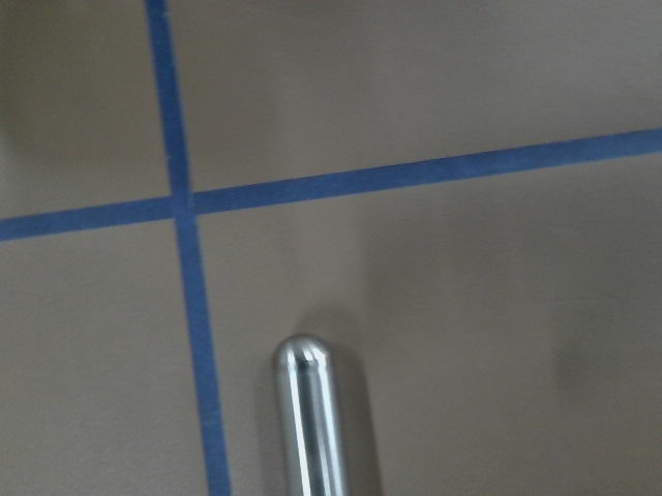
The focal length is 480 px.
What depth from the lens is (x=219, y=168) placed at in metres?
0.21

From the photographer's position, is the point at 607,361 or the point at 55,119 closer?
the point at 607,361

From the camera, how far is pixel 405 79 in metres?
0.20

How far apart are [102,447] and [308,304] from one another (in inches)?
4.26

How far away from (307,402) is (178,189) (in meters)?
0.10

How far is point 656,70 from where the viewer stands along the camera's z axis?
195mm

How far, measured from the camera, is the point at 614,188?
19.5 centimetres

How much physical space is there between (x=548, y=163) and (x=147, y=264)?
0.17 metres

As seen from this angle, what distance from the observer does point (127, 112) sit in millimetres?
210

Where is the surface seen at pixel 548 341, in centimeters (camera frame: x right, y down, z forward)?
(8.8, 3.7, 19.4)

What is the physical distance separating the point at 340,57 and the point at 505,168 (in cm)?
8.4

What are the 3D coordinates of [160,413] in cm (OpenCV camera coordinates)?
(-7.3, 6.9, 20.4)

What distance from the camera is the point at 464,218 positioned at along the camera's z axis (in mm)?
199

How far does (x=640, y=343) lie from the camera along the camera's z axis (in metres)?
0.19

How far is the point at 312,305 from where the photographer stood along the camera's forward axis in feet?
0.66

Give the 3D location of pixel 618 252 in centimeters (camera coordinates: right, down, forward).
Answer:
(11.6, 0.1, 19.4)

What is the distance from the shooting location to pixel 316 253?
20.2 cm

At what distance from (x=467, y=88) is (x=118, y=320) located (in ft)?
0.58

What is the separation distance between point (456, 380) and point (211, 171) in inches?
5.32
